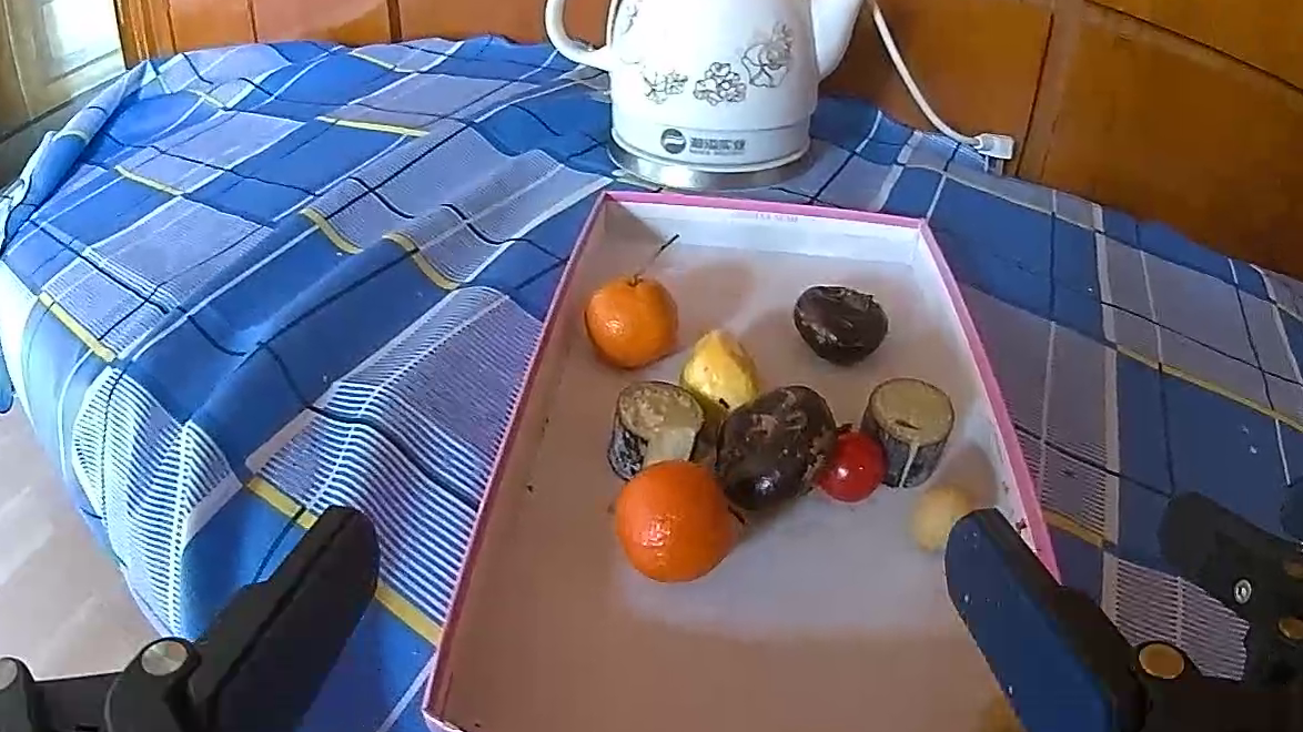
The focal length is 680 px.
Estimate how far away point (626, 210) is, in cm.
38.6
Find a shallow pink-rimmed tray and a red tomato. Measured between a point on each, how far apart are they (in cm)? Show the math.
Shallow pink-rimmed tray: pixel (490, 537), depth ≈ 20.7 cm
Red tomato: pixel (852, 467), depth ≈ 23.2 cm
Offset in the image plane ≈ 12.4 cm
Depth offset = 23.2 - 20.7 = 2.5 cm
Total distance = sqrt(offset in the image plane^2 + depth offset^2) = sqrt(12.4^2 + 2.5^2) = 12.6 cm
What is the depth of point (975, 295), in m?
0.37
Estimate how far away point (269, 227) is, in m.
0.41
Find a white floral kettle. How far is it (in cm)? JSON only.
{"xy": [717, 60], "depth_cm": 40.9}
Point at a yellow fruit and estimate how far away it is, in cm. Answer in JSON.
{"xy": [723, 367], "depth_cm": 26.4}
